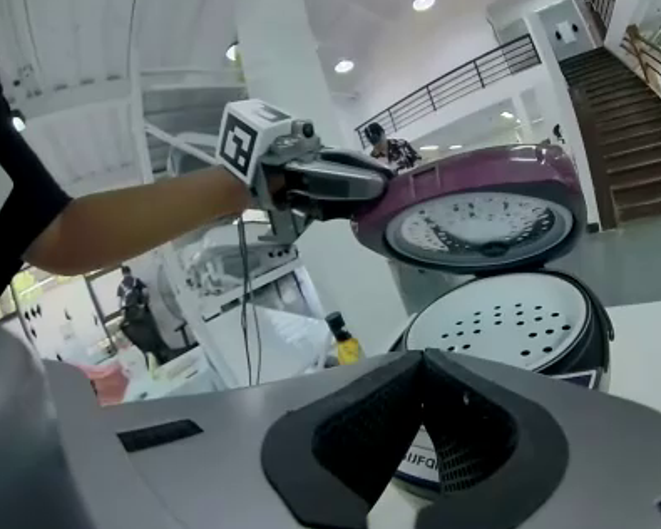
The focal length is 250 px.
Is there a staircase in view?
Yes, at the upper right.
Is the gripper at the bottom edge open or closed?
It's open.
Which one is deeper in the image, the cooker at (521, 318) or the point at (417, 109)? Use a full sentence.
Between the point at (417, 109) and the cooker at (521, 318), the more distant from the lens is the point at (417, 109).
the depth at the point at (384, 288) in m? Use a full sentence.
From the viewpoint of this photo, the point at (384, 288) is 1.05 m away.
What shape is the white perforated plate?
The white perforated plate is round.
